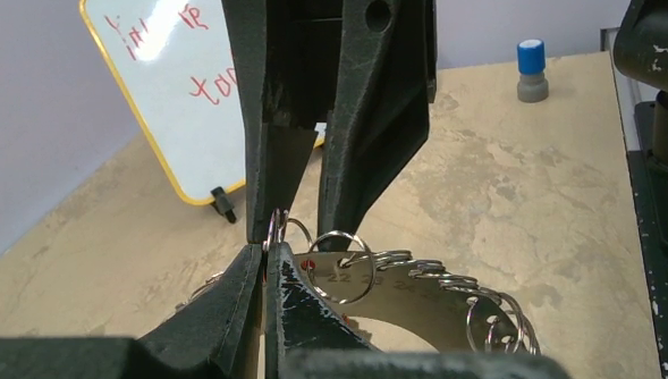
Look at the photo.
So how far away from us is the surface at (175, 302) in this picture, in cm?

45.0 centimeters

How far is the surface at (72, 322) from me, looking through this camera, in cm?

46.4 centimeters

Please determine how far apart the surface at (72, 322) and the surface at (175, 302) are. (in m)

0.113 meters

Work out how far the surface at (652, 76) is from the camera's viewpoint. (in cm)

34.9 centimeters

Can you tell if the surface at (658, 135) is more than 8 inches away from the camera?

yep

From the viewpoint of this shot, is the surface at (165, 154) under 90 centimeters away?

yep

